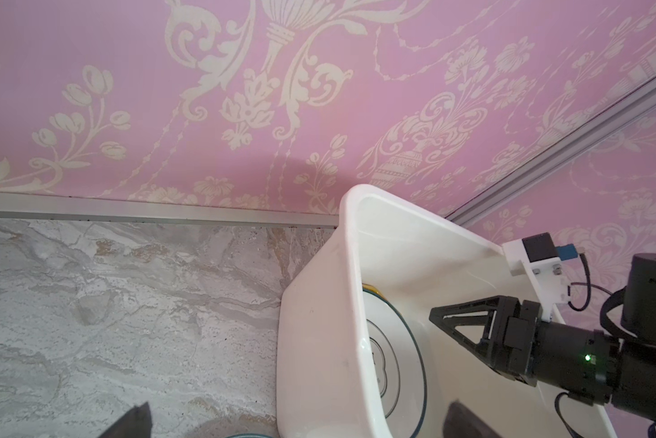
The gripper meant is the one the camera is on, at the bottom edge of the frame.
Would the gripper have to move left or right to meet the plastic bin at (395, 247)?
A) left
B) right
B) right
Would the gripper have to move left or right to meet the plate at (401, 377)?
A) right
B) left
A) right
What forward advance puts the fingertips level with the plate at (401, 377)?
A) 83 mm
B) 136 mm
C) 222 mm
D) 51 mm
C) 222 mm
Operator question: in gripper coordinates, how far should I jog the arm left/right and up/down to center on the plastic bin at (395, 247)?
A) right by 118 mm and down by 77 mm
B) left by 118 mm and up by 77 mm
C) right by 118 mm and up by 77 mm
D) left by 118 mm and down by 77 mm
A) right by 118 mm and down by 77 mm
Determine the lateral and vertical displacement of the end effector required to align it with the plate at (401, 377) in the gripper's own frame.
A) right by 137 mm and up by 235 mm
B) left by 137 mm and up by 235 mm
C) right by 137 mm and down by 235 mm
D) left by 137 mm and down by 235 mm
C) right by 137 mm and down by 235 mm
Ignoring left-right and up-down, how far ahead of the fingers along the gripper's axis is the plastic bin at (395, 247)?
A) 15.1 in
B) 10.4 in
B) 10.4 in
